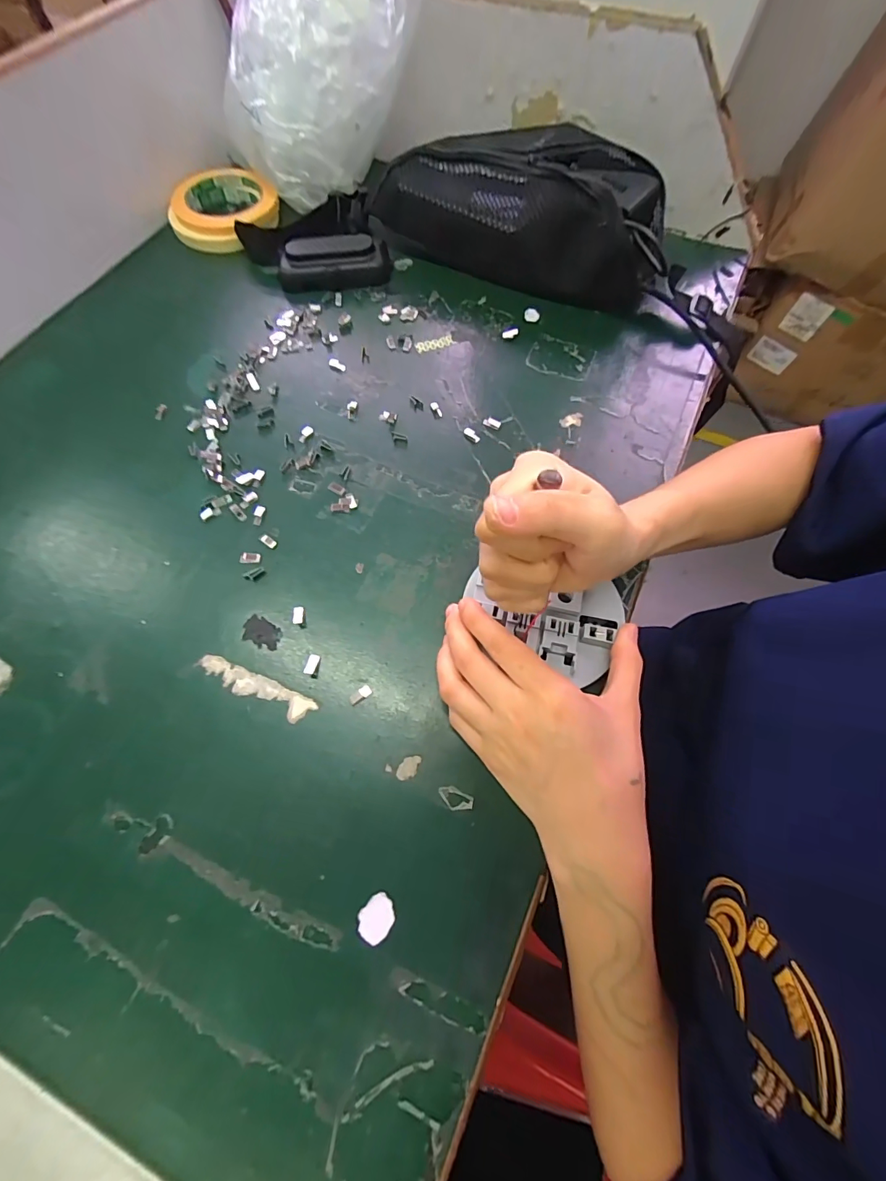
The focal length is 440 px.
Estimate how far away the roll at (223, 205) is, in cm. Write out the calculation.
Endpoints: (167, 212), (279, 211)
Actual size ≈ 12.0 cm
Size in pixels = √((279 − 167)² + (212 − 211)²) = 112 px
Distance = focal length × actual size / size in pixels = 440 × 12.0 / 112 = 47.1 cm
